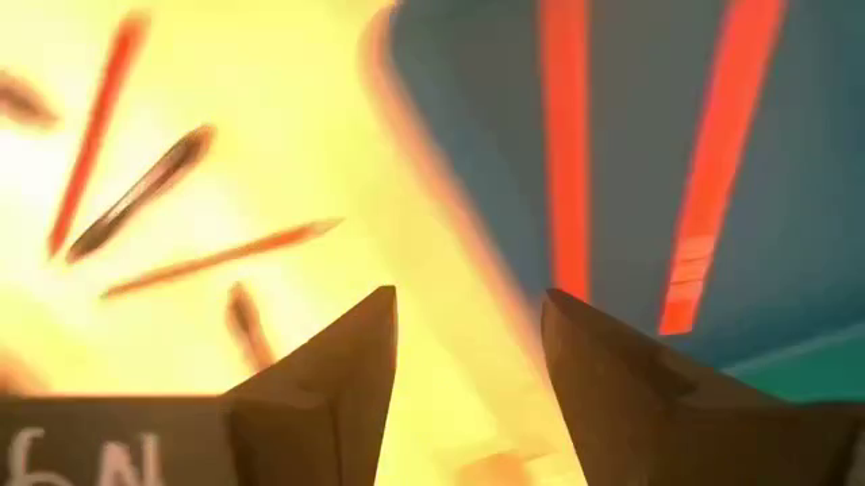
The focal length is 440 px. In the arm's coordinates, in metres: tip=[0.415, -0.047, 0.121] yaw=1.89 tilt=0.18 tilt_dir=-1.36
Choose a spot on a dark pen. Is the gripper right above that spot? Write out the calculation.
Dark pen: at (187, 150)
Spot straight below the gripper: (495, 194)
Gap right in the image ≈ -0.172 m
Gap up in the image ≈ 0.019 m
Image right, in the arm's axes = (cos(yaw), sin(yaw)) = (cos(1.89), sin(1.89)) = (-0.314, 0.949)
Image up, in the arm's axes = (-sin(yaw), cos(yaw)) = (-0.949, -0.314)
Move = gap right × image right + gap up × image up = -0.172 × (-0.314, 0.949) + 0.019 × (-0.949, -0.314) = (0.036, -0.169) m
Goal = tip + move = (0.415, -0.047) + (0.036, -0.169) = (0.451, -0.216) m
Length of the move = √(0.036² + (-0.169)²) = 0.173 m
Lined up (within 0.02 m)? 0.173 ≥ 0.02, so no
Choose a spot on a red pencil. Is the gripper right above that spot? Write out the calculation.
Red pencil: at (133, 27)
Spot straight below the gripper: (495, 194)
Gap right in the image ≈ -0.188 m
Gap up in the image ≈ 0.082 m
Image right, in the arm's axes = (cos(yaw), sin(yaw)) = (cos(1.89), sin(1.89)) = (-0.314, 0.949)
Image up, in the arm's axes = (-sin(yaw), cos(yaw)) = (-0.949, -0.314)
Move = gap right × image right + gap up × image up = -0.188 × (-0.314, 0.949) + 0.082 × (-0.949, -0.314) = (-0.019, -0.204) m
Goal = tip + move = (0.415, -0.047) + (-0.019, -0.204) = (0.396, -0.251) m
Length of the move = √((-0.019)² + (-0.204)²) = 0.205 m
Lined up (within 0.02 m)? 0.205 ≥ 0.02, so no
